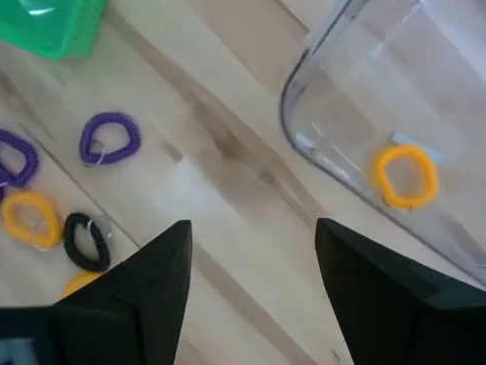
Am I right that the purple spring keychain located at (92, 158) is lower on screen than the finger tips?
No.
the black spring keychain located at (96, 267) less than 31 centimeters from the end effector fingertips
yes
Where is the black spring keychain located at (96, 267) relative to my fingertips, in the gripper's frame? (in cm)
The gripper should go 12.9 centimeters left, 11.9 centimeters down and 15.1 centimeters forward.
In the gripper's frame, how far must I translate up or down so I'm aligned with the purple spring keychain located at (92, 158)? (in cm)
It's 2.6 centimeters down.
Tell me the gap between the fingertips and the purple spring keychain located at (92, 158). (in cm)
roughly 21.9 centimeters
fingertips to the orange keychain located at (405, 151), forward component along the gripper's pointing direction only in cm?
Looks like 16.8 centimeters.
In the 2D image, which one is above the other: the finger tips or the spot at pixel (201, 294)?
In the 2D image, the finger tips are above the spot at pixel (201, 294).
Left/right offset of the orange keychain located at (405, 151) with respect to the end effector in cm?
Something like 13.5 centimeters right.
